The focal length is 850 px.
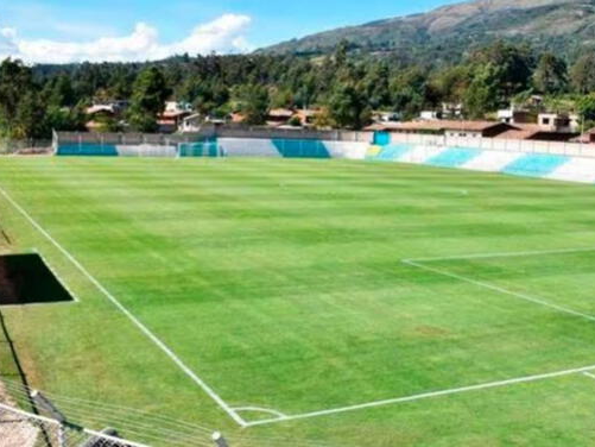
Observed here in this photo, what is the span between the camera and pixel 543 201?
150ft

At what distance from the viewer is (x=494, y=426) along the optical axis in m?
13.7

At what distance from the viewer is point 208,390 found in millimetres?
15157

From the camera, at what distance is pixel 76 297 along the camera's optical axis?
21948mm

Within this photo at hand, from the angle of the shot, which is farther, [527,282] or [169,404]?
[527,282]

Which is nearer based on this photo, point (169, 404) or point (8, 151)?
point (169, 404)

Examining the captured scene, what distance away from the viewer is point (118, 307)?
21.0m

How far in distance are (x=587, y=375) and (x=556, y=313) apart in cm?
478

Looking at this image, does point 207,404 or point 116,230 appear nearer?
point 207,404

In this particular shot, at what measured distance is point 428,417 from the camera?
14087 mm

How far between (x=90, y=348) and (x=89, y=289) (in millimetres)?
5484

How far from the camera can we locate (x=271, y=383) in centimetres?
1559

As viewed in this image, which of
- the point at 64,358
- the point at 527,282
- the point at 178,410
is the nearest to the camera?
the point at 178,410

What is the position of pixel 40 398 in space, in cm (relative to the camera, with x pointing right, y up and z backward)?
(-271, -185, -908)

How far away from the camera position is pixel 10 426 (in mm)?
12876

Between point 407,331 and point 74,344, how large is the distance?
7.25m

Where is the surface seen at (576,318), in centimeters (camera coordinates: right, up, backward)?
(680, -230, -2063)

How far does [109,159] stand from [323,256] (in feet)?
150

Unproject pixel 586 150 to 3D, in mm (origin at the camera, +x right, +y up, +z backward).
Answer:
(22141, 5604, -64945)

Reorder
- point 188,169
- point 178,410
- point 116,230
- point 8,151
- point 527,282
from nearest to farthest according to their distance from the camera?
point 178,410, point 527,282, point 116,230, point 188,169, point 8,151

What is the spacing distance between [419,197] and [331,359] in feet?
97.0

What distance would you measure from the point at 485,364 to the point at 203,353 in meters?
5.65

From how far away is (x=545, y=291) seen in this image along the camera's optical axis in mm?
23411
